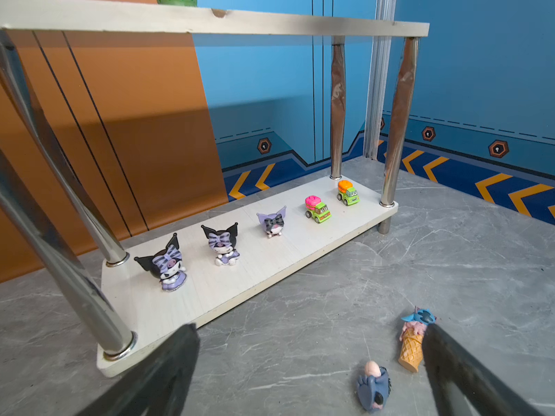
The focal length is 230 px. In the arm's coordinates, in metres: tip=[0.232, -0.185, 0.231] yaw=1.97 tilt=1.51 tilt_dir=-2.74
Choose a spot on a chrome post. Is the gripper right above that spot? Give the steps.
Chrome post: at (37, 123)
Going straight down, the gripper lands: below the image
Offset right in the image: about -0.298 m
Offset up in the image: about 0.212 m
Image right, in the arm's axes = (cos(yaw), sin(yaw)) = (cos(1.97), sin(1.97)) = (-0.389, 0.921)
Image up, in the arm's axes = (-sin(yaw), cos(yaw)) = (-0.921, -0.389)
Move = offset right * image right + offset up * image up = -0.298 * (-0.389, 0.921) + 0.212 * (-0.921, -0.389) = (-0.079, -0.357) m
New position = tip + move = (0.232, -0.185) + (-0.079, -0.357) = (0.153, -0.542) m
Length of the move = sqrt((-0.079)^2 + (-0.357)^2) = 0.366 m
Lined up (within 0.02 m)? 0.366 >= 0.02, so no
